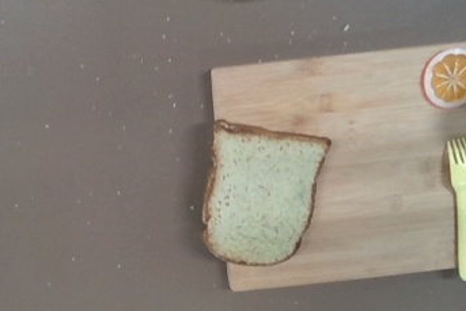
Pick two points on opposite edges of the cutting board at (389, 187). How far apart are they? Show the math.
True size: about 23.7 cm
Edge pixels: (377, 52), (398, 273)
Size in the image = sqrt((398 - 377)^2 + (273 - 52)^2) = 222 px
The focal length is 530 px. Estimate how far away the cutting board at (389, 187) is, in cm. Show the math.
Distance from the camera = focal length * true size / size in the image = 530 * 23.7 / 222 = 56.6 cm
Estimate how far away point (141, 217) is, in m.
0.564
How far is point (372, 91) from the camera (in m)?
0.519
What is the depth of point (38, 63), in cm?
52.5
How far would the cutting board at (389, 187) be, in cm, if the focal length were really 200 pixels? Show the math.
Distance from the camera = focal length * true size / size in the image = 200 * 23.7 / 222 = 21.4 cm
